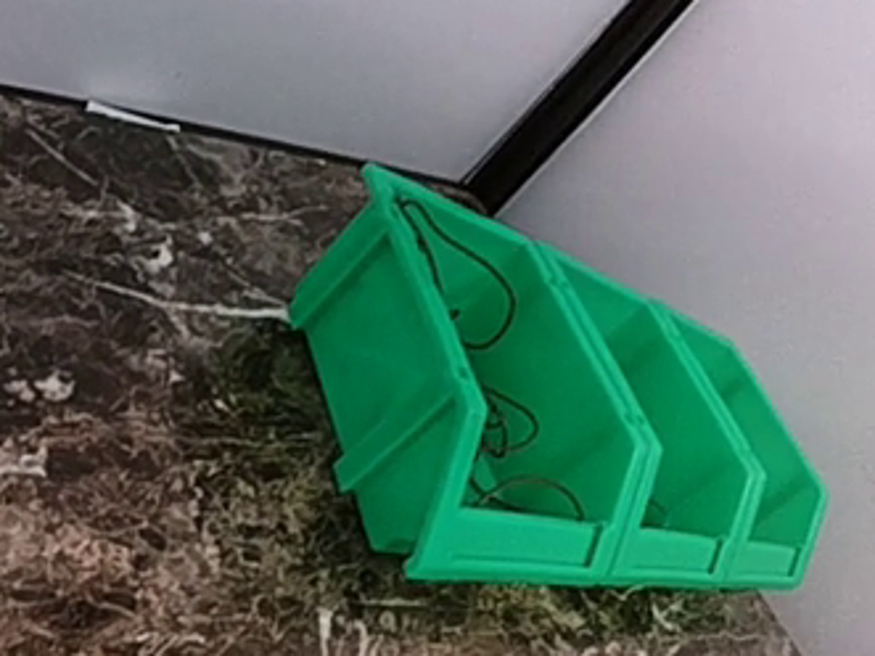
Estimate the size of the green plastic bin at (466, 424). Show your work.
True span: about 18.4 cm
Edges: (359, 218), (568, 584)
Apparent span = sqrt((568 - 359)^2 + (584 - 218)^2) = 421 px
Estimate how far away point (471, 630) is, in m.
0.348
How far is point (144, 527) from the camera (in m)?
0.289
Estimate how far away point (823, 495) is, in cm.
50.7
